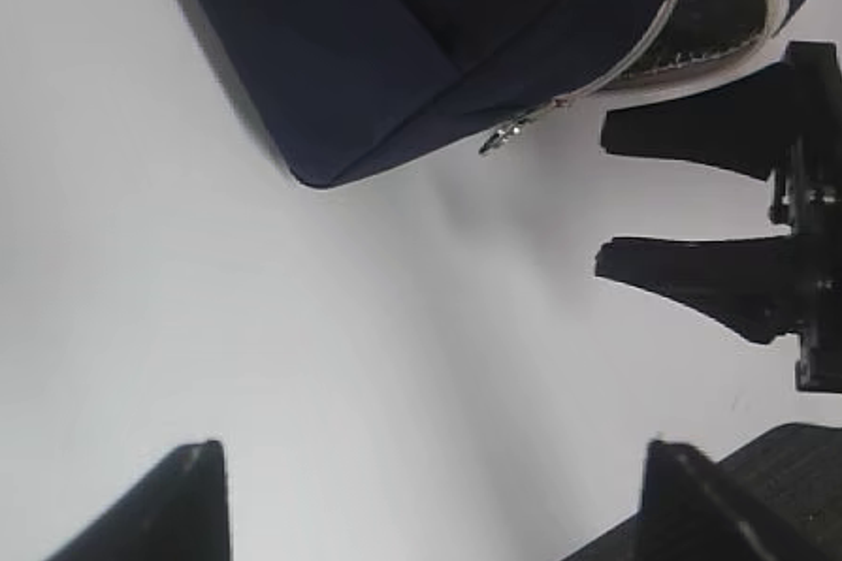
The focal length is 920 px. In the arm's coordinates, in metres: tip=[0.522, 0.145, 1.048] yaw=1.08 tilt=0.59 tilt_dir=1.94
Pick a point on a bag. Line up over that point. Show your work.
Bag: at (426, 8)
Going straight down, the gripper lands at: (133, 382)
Gap right in the picture: about 0.071 m
Gap up in the picture: about 0.126 m
Picture right, in the arm's axes = (cos(yaw), sin(yaw)) = (cos(1.08), sin(1.08)) = (0.471, 0.882)
Picture up, in the arm's axes = (-sin(yaw), cos(yaw)) = (-0.882, 0.471)
Move = gap right * picture right + gap up * picture up = 0.071 * (0.471, 0.882) + 0.126 * (-0.882, 0.471) = (-0.078, 0.122) m
New position = tip + move = (0.522, 0.145) + (-0.078, 0.122) = (0.444, 0.267) m
Distance to move = sqrt((-0.078)^2 + 0.122^2) = 0.145 m
Lined up before moving (within 0.02 m)? 0.145 >= 0.02, so no
